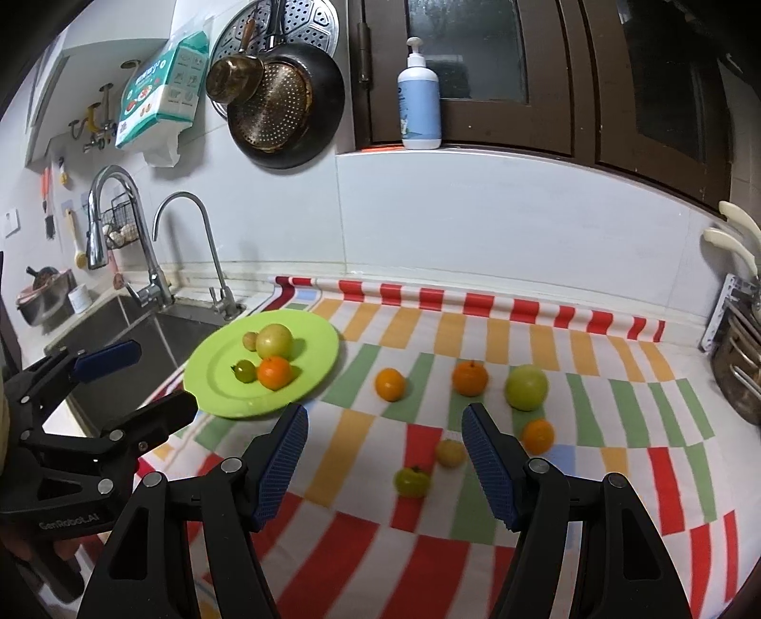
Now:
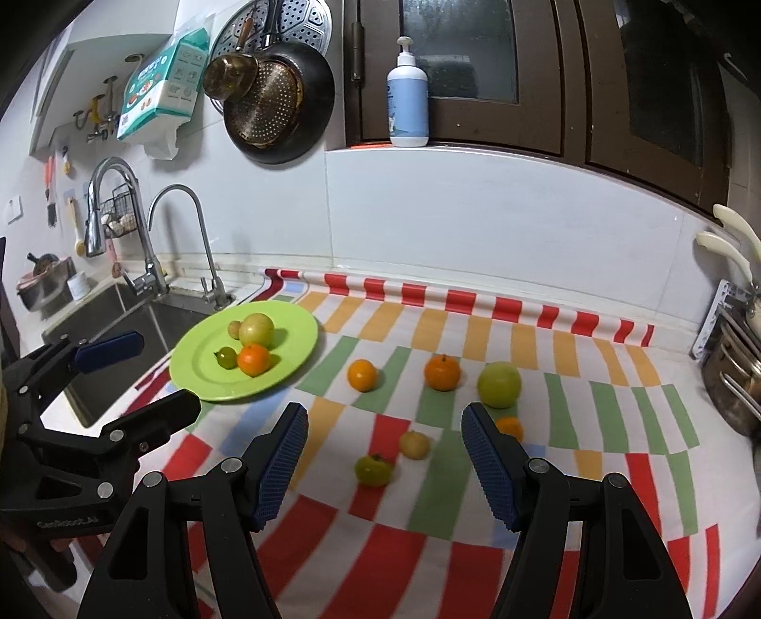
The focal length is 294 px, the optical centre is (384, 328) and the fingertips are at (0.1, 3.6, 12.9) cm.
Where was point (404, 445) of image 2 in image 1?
[441, 454]
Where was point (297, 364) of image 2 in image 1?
[320, 376]
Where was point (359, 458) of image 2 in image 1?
[397, 470]
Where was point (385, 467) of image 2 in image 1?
[424, 478]
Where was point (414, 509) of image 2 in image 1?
[455, 518]
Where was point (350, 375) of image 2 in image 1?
[377, 385]
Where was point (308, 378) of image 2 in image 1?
[333, 389]
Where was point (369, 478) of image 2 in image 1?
[409, 490]
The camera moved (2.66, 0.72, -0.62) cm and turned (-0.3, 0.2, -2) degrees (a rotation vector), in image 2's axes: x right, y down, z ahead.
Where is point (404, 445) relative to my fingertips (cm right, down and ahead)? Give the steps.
Match in image 1: (441, 454)
Lens distortion: too large to triangulate
Depth by eye ≈ 23.8 cm
Right of the camera ≈ 1.7 cm
Down from the camera ≈ 10.1 cm
From the fingertips = (right, down, depth) − fingertips = (1.7, 10.1, 23.8) − (0.1, 3.6, 12.9) = (1.6, 6.5, 10.9) cm
If I closed now, would that point be between the fingertips? no
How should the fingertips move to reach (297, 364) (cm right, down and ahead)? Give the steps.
Match in image 1: (320, 376)
Lens distortion: too large to triangulate
Depth by eye ≈ 32.5 cm
Right of the camera ≈ -10.1 cm
Down from the camera ≈ 4.2 cm
From the fingertips = (right, down, depth) − fingertips = (-10.1, 4.2, 32.5) − (0.1, 3.6, 12.9) = (-10.2, 0.6, 19.6) cm
If I closed now, would that point be between the fingertips? no
